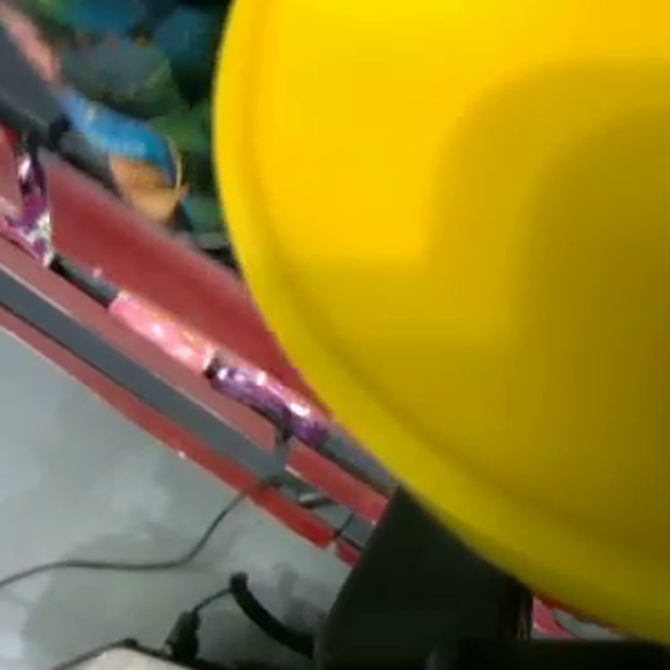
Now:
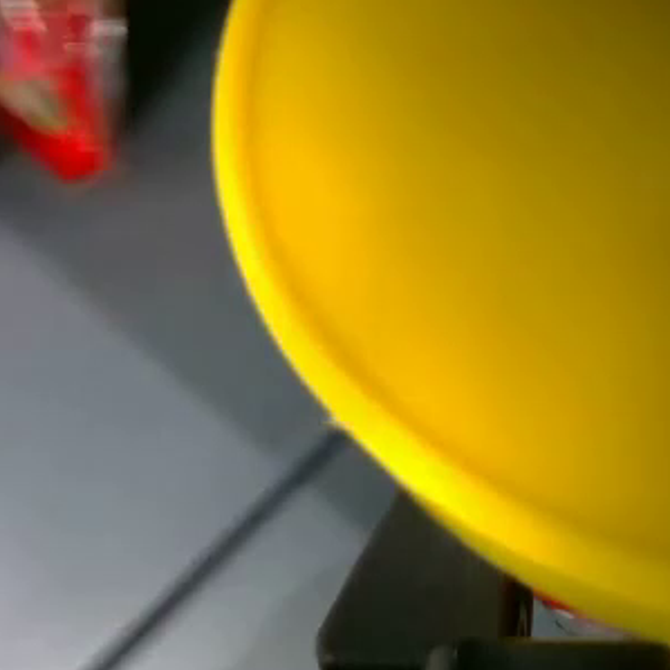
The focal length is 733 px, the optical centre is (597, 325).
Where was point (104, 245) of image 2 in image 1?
out of view
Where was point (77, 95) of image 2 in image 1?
out of view
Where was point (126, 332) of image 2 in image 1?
out of view
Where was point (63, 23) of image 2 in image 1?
out of view
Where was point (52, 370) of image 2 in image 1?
out of view
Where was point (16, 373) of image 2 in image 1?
out of view
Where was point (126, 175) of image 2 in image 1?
out of view
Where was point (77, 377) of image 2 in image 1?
out of view
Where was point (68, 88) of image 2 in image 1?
out of view
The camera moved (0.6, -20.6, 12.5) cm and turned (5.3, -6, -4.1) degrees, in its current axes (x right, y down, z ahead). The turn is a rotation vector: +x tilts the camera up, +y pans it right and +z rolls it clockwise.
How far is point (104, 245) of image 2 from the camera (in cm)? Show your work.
Match in image 1: out of view, so can't triangulate
Estimated depth ~ 29.3 cm
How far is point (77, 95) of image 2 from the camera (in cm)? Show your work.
Match in image 1: out of view, so can't triangulate
Estimated depth ~ 28.5 cm
